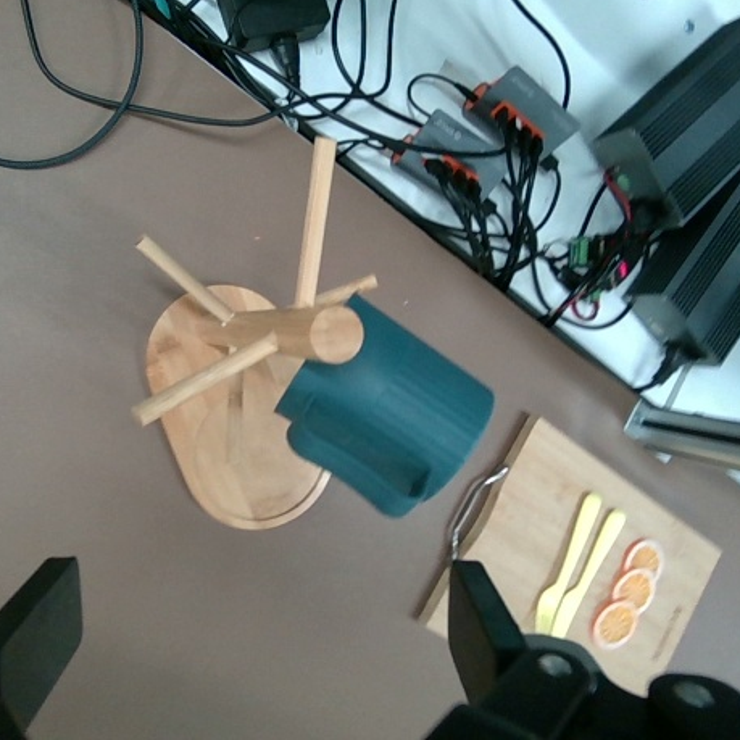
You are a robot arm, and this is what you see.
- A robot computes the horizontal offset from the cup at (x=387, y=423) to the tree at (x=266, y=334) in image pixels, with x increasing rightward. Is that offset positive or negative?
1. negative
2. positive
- 1
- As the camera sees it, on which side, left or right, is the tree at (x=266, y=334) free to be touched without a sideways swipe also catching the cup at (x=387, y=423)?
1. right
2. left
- 2
